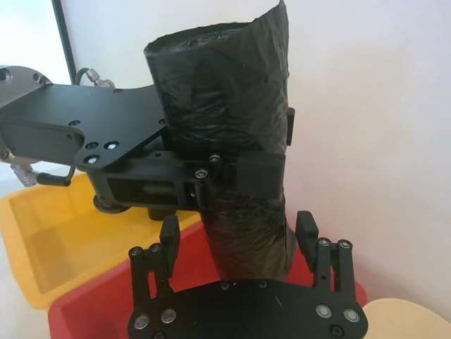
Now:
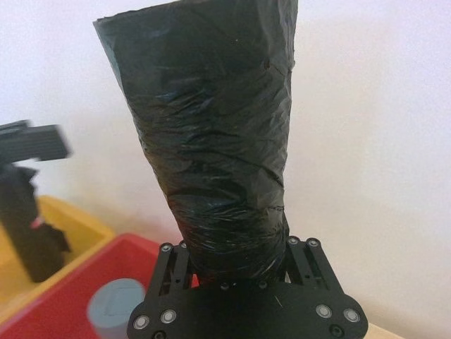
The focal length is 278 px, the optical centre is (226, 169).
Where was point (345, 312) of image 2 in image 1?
on the gripper
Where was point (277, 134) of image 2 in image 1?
on the gripper
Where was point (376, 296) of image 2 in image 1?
out of view
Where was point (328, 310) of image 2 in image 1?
on the gripper
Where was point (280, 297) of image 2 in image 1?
on the gripper
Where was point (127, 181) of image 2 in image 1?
hidden
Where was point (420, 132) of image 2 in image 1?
out of view
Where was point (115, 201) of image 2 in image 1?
hidden
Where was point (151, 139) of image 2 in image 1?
on the gripper
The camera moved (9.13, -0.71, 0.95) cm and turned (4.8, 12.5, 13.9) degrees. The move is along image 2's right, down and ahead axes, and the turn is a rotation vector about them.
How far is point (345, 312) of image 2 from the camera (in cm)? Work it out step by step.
Match in image 1: it moves with the camera, so can't triangulate
Depth by eye ≈ 10.1 cm
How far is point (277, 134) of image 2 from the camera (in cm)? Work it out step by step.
Match in image 1: it moves with the camera, so can't triangulate
Depth by eye ≈ 9.8 cm
